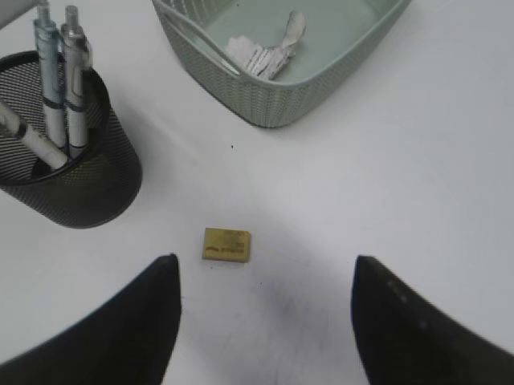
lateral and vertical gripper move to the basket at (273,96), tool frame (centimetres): right 1 / up 3
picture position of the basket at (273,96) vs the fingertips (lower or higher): higher
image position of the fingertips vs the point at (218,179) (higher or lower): lower
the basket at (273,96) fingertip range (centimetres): 16
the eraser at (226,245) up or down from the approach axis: down
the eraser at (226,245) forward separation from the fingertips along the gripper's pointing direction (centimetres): 15
